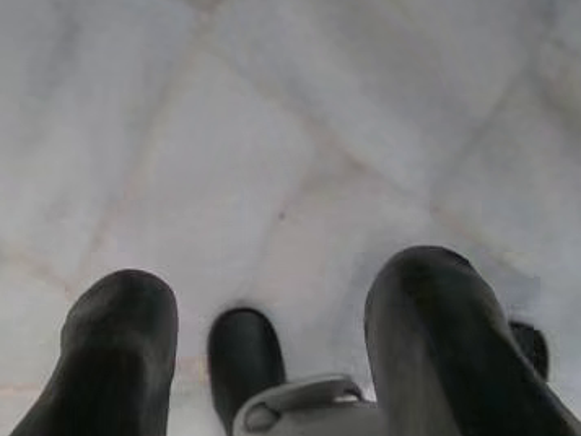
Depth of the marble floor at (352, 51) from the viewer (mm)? 638 mm.
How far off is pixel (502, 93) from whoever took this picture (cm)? Around 66.0 cm.
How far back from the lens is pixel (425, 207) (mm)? Around 643 mm.
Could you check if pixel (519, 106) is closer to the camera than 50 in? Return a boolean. true
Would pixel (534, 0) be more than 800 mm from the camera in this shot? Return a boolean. false
